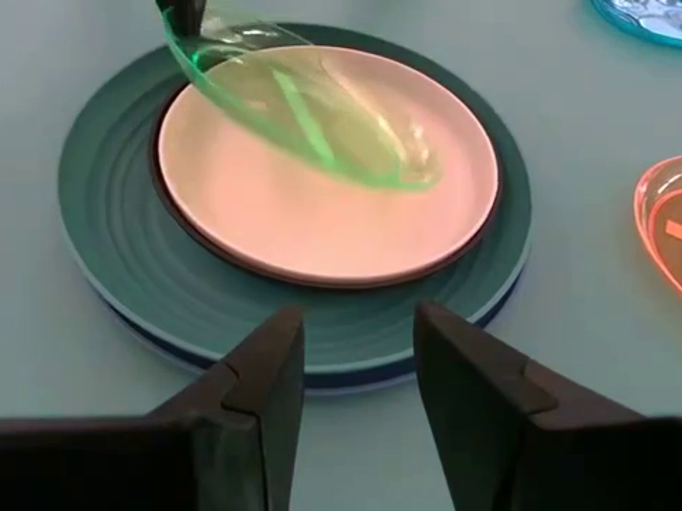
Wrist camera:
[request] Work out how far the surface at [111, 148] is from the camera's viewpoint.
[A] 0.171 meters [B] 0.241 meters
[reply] B
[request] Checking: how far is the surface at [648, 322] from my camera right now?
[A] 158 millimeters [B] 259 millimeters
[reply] B
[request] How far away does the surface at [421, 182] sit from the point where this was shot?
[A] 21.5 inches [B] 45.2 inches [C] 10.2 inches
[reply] C
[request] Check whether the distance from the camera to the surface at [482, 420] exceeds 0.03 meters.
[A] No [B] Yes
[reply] B
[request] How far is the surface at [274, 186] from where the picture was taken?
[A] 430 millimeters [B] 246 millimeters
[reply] B
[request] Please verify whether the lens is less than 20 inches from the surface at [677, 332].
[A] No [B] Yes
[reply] B
